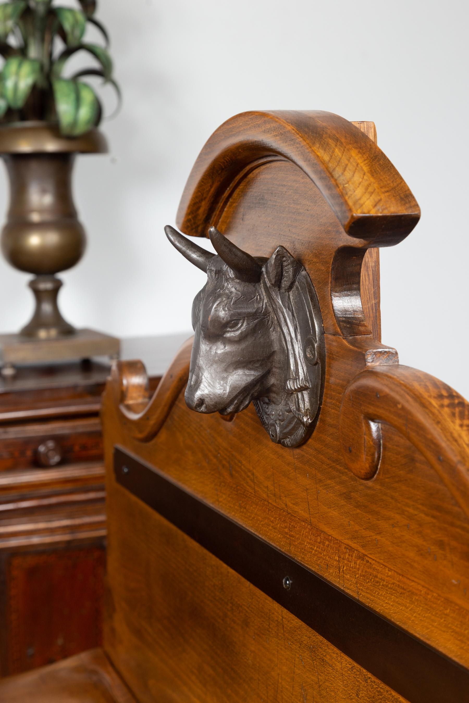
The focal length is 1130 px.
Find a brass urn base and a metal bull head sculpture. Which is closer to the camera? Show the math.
Brass urn base: pixel (46, 311), depth ≈ 180.4 cm
Metal bull head sculpture: pixel (255, 337), depth ≈ 83.4 cm
Compare the depths: 83.4 < 180.4
Answer: metal bull head sculpture
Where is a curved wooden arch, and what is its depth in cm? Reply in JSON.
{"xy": [322, 163], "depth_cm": 74.9}
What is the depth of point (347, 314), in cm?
79.1
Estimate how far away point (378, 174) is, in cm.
74.0
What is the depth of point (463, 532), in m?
0.68
